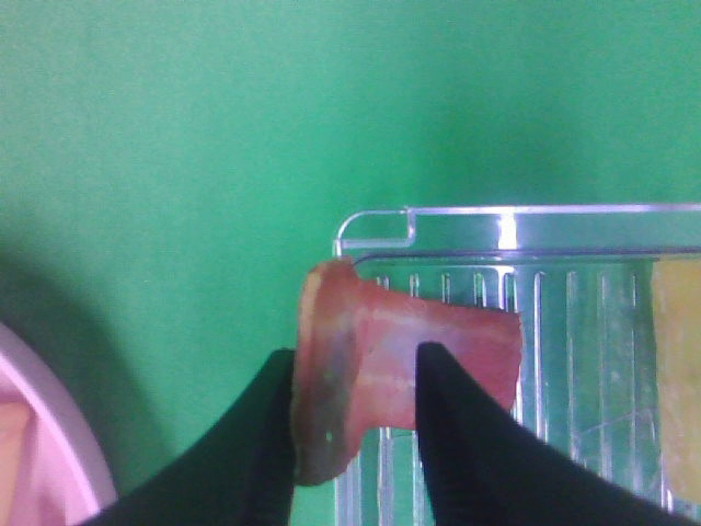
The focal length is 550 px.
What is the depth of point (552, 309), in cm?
19.2
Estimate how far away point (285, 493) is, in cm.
9.1
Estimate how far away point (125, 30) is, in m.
0.184
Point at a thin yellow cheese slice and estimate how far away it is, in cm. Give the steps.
Location: (675, 276)
Opposite edges: (676, 260), (676, 495)
Apparent size = 495 − 260 = 235 px
Physical size ≈ 8.1 cm
Distance from the camera = focal length × physical size ÷ apparent size = 550 × 8.1 ÷ 235 = 19.0 cm
